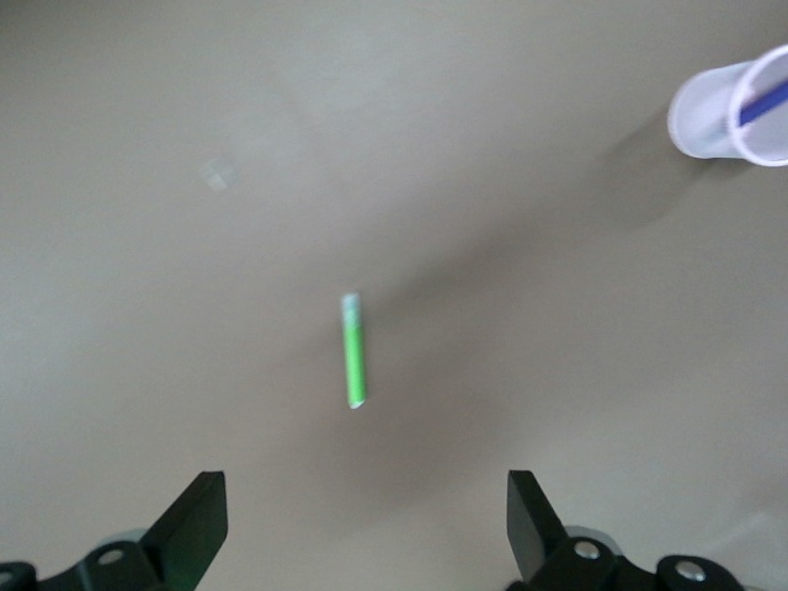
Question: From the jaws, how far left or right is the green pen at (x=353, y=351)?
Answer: 3.8 centimetres to the left

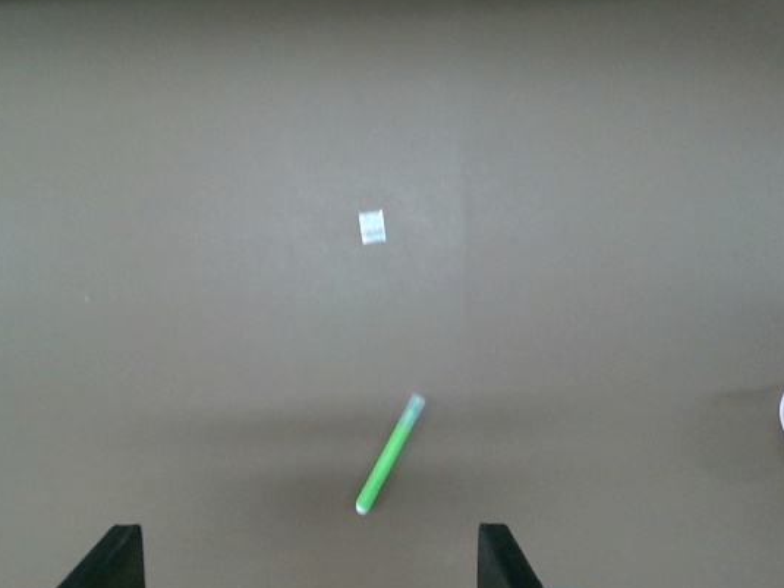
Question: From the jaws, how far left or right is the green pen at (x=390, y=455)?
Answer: 5.3 centimetres to the right

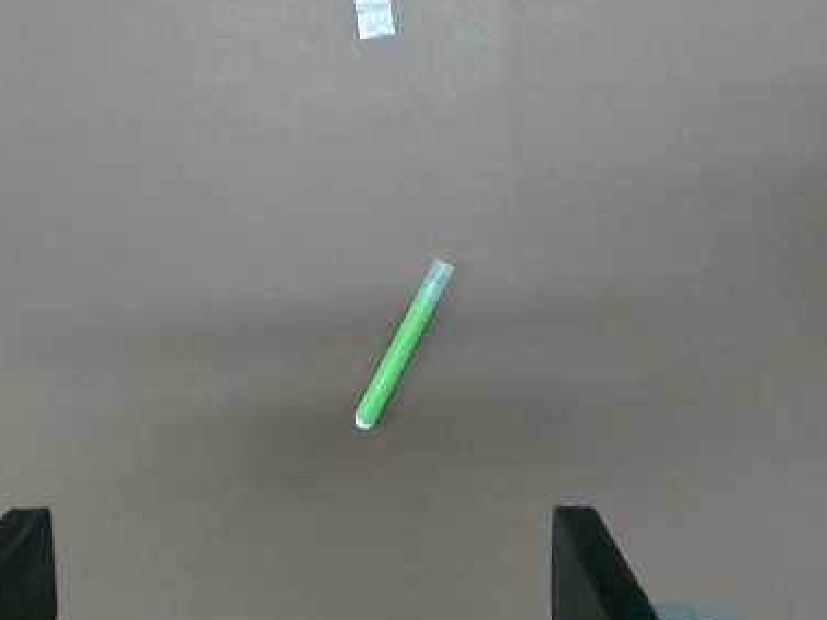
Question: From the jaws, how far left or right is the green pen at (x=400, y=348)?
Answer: 3.9 centimetres to the right

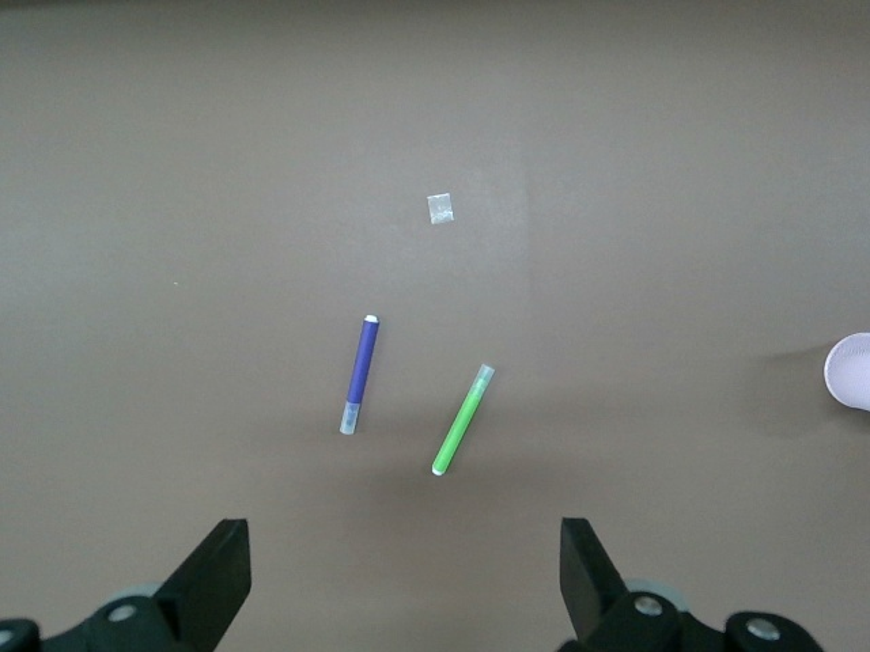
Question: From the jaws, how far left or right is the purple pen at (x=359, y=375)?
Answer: 7.7 centimetres to the left

